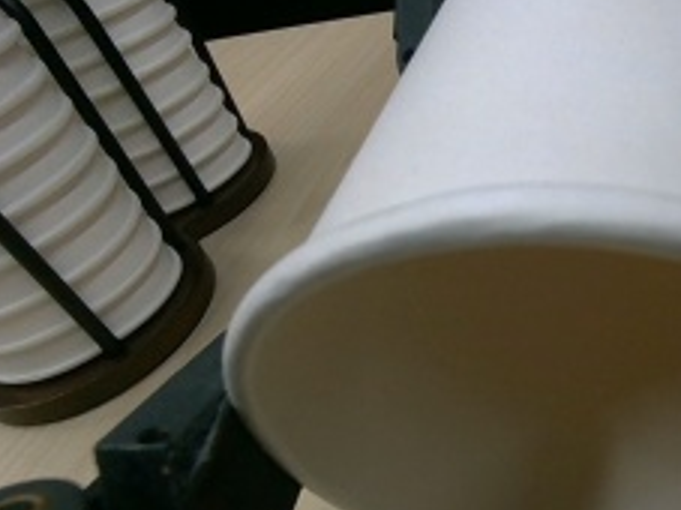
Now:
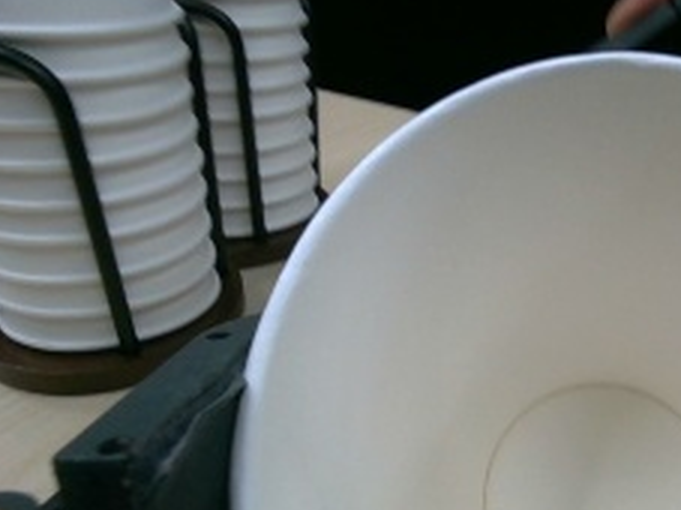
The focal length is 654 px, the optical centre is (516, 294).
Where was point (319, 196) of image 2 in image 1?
[249, 138]
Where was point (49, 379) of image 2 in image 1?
[53, 406]
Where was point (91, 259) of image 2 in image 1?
[28, 277]
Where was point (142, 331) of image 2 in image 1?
[118, 330]
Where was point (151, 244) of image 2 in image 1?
[81, 241]
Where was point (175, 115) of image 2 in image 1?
[38, 100]
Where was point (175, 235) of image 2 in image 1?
[103, 224]
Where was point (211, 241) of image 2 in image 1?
[151, 220]
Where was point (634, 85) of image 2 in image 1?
moved
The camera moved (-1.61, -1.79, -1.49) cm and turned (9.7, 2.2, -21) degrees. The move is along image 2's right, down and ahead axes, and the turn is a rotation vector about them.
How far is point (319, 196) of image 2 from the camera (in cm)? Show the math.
Same point in image 1: (249, 138)
Lens distortion: small
Corrected for the turn = (249, 138) rotated by (-9.7, -2.2, 21) degrees = (283, 161)
Disparity in x = 283 − 319 = -36 px
Pixels from centre = 283 − 516 = -233 px
Depth = (focal length × move right − pixels from centre × move ahead) / disparity = (654 × (-1.61) − (-233) × (-1.49)) / (-36) = (-1052.94 − 347.17) / (-36) = -1400.11 / (-36) = 38.9 cm
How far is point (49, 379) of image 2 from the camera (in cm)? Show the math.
Same point in image 1: (53, 406)
Lens distortion: small
Corrected for the turn = (53, 406) rotated by (-9.7, -2.2, 21) degrees = (-27, 336)
Disparity in x = -27 − 49 = -76 px
Pixels from centre = -27 − 516 = -543 px
Depth = (focal length × move right − pixels from centre × move ahead) / disparity = (654 × (-1.61) − (-543) × (-1.49)) / (-76) = (-1052.94 − 809.07) / (-76) = -1862.01 / (-76) = 24.5 cm
